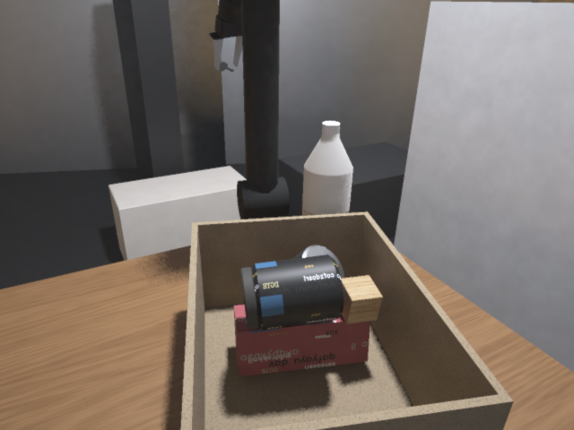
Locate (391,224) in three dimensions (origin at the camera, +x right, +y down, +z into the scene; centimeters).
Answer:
(56.7, 5.1, 231.8)

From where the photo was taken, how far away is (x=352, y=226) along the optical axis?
2.436ft

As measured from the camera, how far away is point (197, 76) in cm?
248.5

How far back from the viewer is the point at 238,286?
2.485ft

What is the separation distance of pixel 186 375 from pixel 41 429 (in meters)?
0.281

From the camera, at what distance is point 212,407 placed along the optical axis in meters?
0.577

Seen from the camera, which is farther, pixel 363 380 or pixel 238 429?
pixel 363 380

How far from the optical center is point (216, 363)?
2.124ft

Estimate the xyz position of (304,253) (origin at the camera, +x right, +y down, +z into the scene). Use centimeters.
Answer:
(2.7, 5.8, 65.2)

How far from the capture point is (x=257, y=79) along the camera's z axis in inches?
28.72

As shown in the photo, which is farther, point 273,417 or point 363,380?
point 363,380

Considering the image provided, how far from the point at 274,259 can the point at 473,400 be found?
0.413 meters

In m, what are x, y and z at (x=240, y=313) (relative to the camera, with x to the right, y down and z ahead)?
(-0.069, 0.146, 0.636)

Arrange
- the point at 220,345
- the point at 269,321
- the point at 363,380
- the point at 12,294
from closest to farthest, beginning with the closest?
1. the point at 269,321
2. the point at 363,380
3. the point at 220,345
4. the point at 12,294

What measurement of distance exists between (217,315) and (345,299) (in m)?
0.255

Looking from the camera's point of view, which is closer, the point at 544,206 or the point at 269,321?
the point at 269,321

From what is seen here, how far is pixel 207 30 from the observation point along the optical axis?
7.897 feet

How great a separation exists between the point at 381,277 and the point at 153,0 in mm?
1799

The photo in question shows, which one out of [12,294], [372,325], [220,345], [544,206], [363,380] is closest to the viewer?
[363,380]

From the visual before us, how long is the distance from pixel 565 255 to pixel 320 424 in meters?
0.727

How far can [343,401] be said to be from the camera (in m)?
0.589

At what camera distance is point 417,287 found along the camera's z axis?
1.813ft

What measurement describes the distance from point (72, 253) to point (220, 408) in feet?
6.109
